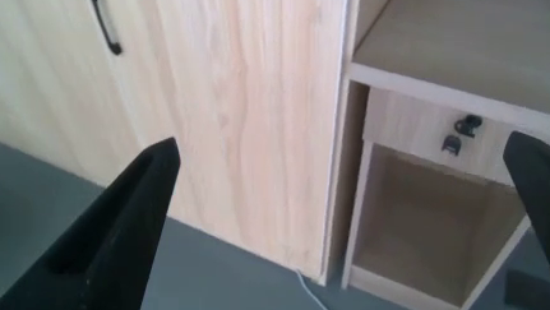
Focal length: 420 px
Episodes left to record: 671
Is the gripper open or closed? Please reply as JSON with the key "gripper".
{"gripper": "open"}
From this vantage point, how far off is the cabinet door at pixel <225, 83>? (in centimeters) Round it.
66 cm.
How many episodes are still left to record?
There are 671 episodes left to record.
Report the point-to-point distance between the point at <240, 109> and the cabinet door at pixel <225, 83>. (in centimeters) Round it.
5 cm.
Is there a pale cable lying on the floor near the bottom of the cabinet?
Yes, a pale cable runs along the floor by the bottom of the cabinet.
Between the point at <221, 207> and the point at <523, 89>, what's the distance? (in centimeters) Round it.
63 cm.
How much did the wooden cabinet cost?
I can't tell what the cabinet cost from this photo.
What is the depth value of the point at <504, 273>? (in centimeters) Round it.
99 cm.
